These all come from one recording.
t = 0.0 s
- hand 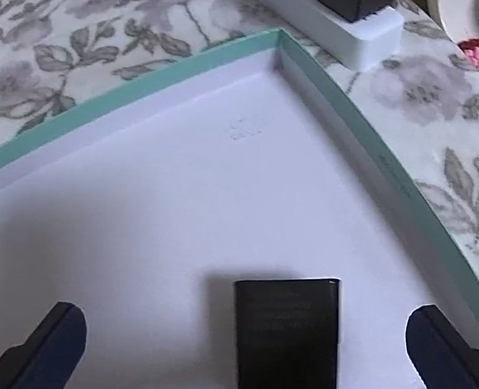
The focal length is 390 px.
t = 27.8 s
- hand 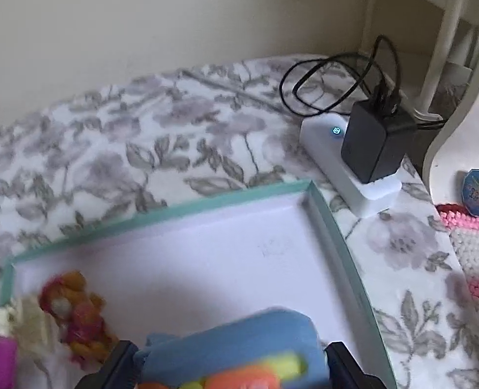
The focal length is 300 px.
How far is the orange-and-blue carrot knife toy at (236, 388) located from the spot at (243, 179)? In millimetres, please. 222
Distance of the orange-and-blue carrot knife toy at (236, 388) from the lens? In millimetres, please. 81
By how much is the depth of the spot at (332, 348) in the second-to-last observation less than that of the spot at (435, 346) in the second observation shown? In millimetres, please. 48
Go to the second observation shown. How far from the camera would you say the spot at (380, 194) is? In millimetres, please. 242
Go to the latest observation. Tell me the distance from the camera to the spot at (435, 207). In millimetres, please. 271
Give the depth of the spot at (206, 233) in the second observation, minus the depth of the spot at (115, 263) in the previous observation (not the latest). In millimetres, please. 64
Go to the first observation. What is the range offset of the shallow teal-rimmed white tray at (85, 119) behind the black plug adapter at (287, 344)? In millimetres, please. 74
